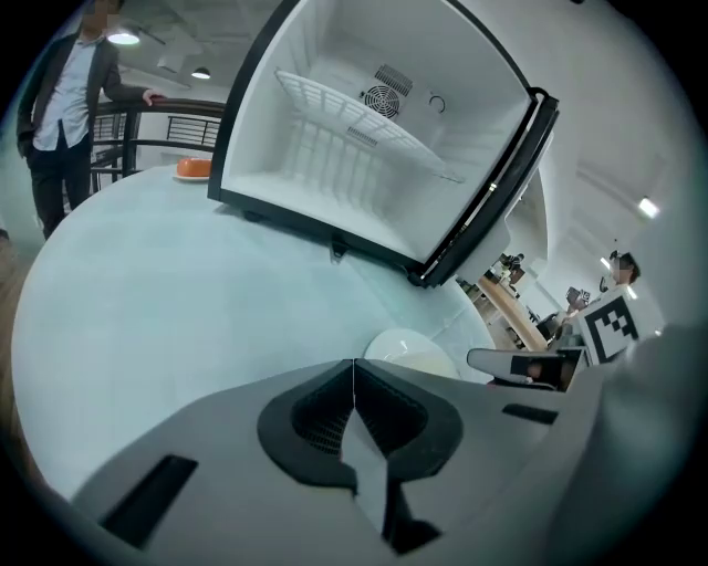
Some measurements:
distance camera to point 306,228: 25.1 cm
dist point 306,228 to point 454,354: 30.9 cm
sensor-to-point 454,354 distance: 23.2 cm
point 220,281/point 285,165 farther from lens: point 285,165
